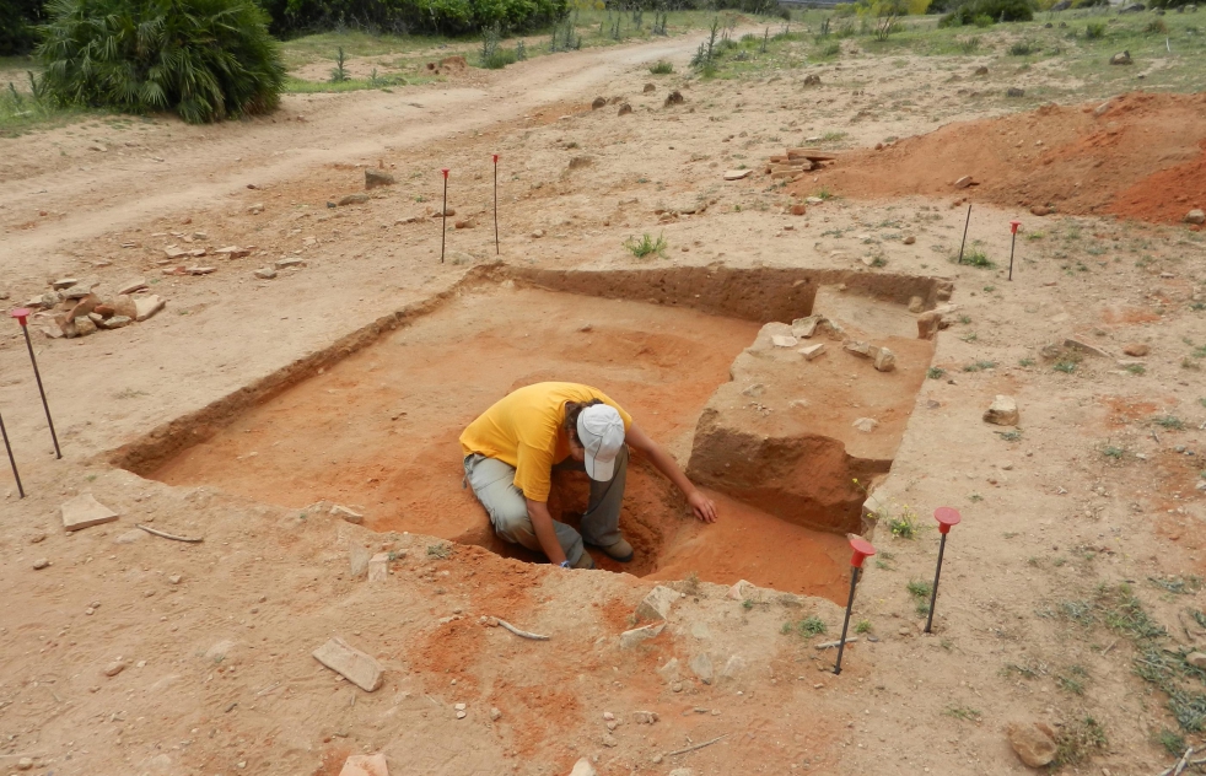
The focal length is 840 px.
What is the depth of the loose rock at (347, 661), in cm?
285.2
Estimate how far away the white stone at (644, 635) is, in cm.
294.1
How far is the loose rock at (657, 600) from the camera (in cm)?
306.4
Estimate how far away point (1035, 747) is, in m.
2.406
